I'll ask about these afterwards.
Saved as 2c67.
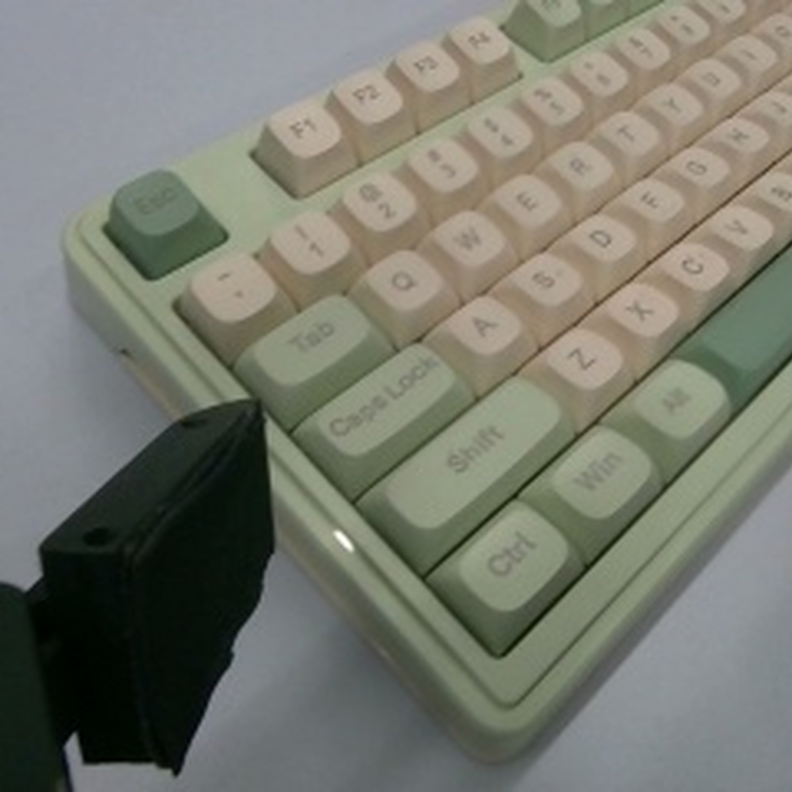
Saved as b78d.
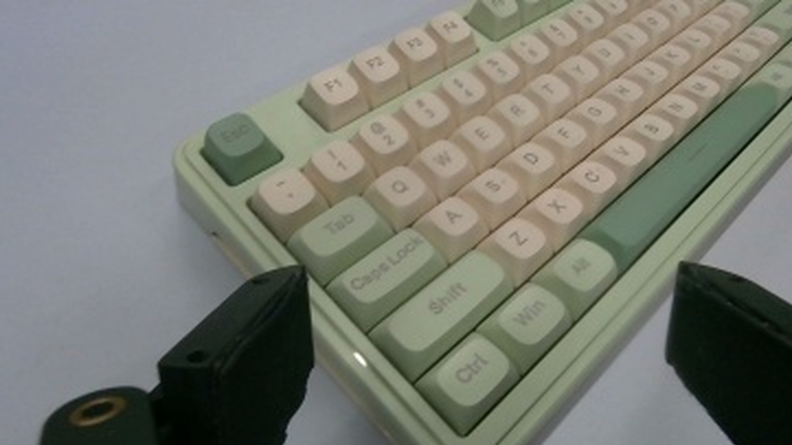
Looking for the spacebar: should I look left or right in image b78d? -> Right
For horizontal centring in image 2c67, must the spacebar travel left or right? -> Left
